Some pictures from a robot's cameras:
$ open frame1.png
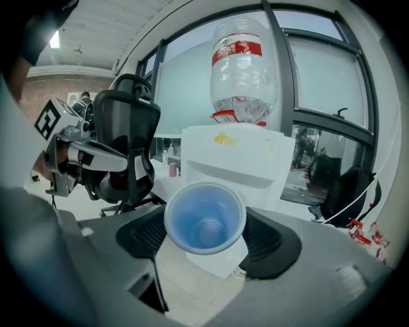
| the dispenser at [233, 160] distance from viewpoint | 0.207 m |
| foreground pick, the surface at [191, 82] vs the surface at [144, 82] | the surface at [144, 82] |
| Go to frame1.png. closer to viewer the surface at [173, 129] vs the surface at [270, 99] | the surface at [270, 99] |
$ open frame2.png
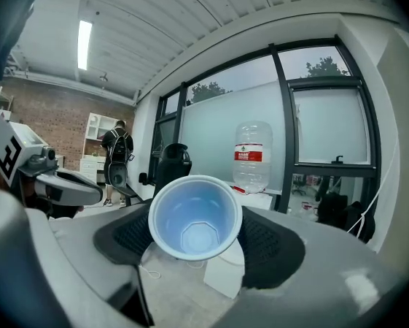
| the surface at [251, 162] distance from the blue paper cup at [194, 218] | 0.566 m |
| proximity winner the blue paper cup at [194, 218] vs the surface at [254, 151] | the blue paper cup at [194, 218] |
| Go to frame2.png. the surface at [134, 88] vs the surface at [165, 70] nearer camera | the surface at [165, 70] |
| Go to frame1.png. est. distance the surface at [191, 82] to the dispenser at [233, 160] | 1.121 m |
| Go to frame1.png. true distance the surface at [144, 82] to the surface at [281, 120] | 0.925 m |
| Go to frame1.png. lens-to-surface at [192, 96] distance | 0.922 m |
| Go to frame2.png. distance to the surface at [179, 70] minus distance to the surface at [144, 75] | -0.312 m |
